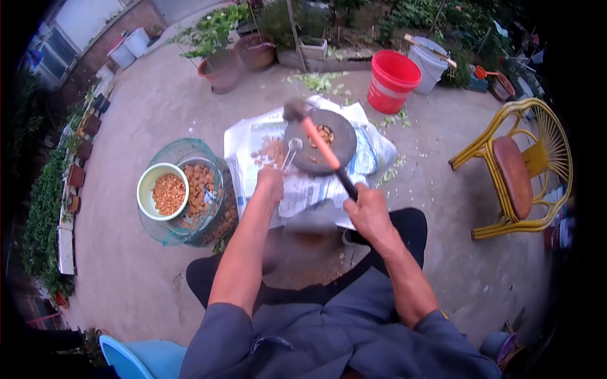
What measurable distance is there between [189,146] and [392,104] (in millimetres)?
1171

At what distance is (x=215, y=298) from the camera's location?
27.6 centimetres

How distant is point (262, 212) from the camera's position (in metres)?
0.394

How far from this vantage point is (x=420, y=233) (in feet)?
1.521

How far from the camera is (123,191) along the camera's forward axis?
1.220 m

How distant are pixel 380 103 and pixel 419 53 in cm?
56.2

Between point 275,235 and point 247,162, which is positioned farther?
point 275,235

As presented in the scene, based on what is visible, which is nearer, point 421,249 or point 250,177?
point 421,249

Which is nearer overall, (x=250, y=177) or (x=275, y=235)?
(x=250, y=177)

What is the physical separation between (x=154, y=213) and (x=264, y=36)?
1357 mm

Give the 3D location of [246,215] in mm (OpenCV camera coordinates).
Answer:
(-93, 54, 384)

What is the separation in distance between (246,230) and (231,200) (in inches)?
15.82

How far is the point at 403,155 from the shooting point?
1.074 m

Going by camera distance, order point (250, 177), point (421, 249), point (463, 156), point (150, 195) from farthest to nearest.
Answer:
point (463, 156), point (150, 195), point (250, 177), point (421, 249)

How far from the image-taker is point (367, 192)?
1.098ft

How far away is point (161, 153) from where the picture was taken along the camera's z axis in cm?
67.8

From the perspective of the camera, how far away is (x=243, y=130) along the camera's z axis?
65.7 centimetres

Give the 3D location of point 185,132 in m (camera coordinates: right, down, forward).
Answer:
(-0.830, -0.439, 1.312)

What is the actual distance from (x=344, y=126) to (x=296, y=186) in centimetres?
22.7

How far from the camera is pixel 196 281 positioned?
522 millimetres

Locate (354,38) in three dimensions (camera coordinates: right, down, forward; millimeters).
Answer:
(542, -1327, 1283)

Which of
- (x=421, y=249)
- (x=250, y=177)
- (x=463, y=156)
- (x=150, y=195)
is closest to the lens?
(x=421, y=249)

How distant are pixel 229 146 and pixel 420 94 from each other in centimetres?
154.3
